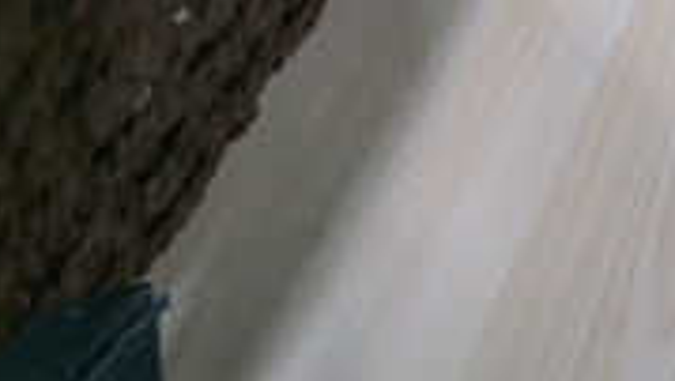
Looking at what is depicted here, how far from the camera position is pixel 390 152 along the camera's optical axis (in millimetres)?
191

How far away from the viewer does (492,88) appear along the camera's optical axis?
0.199 meters

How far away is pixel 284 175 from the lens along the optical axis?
0.186m

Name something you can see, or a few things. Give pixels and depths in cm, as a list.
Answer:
- woven basket wall (13, 62): 9.5 cm

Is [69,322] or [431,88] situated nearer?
[69,322]

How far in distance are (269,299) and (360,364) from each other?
0.023m

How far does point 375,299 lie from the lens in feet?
0.578

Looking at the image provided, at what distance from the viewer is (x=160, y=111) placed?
0.464 feet

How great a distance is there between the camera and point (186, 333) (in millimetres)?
171

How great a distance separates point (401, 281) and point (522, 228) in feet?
0.103

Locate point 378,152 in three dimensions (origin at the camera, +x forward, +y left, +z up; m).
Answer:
(0.190, -0.010, 0.008)

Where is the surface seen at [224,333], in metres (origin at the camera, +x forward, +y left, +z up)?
(0.171, 0.023, -0.030)

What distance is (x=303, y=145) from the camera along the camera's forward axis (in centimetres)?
18.9

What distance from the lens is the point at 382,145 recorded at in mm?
191

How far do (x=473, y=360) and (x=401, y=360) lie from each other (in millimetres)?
16

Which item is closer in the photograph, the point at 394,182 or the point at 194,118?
the point at 194,118

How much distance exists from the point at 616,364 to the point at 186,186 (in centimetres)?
10.0

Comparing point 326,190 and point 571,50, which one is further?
point 571,50
